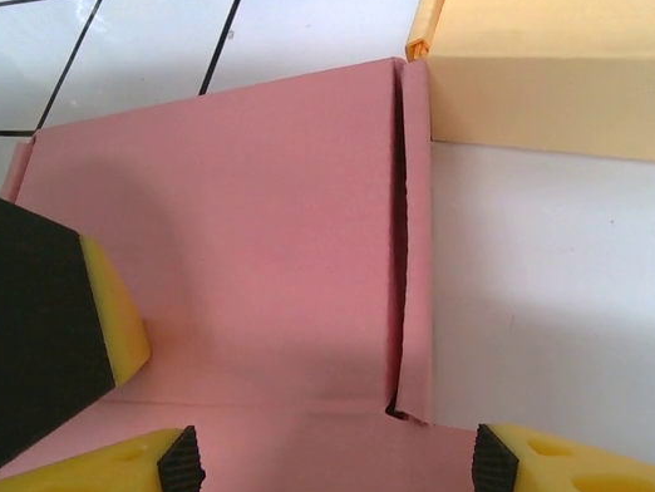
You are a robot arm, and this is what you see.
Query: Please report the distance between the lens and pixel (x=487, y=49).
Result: about 14 cm
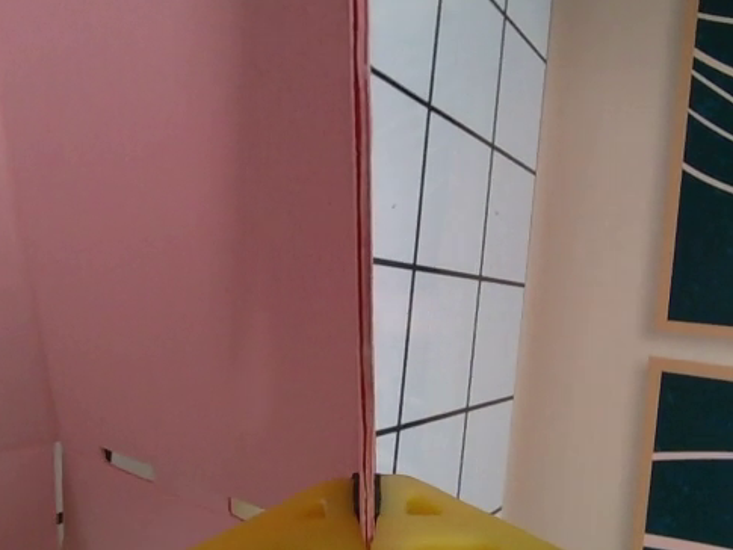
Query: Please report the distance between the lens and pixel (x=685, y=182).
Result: about 51 cm
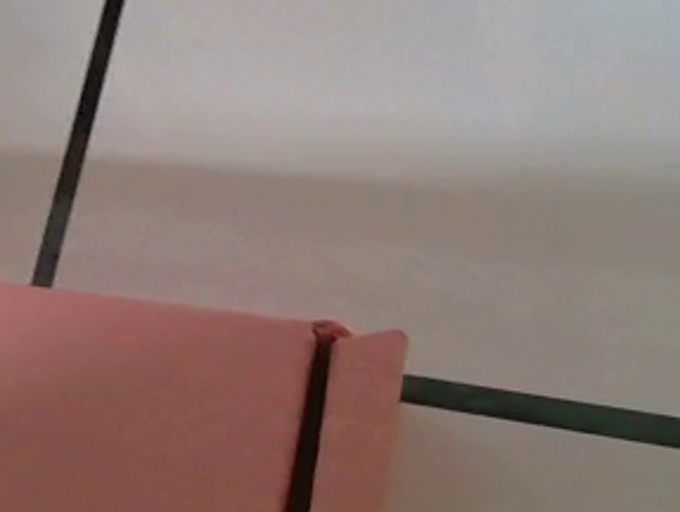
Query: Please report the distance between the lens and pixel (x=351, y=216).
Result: about 14 cm
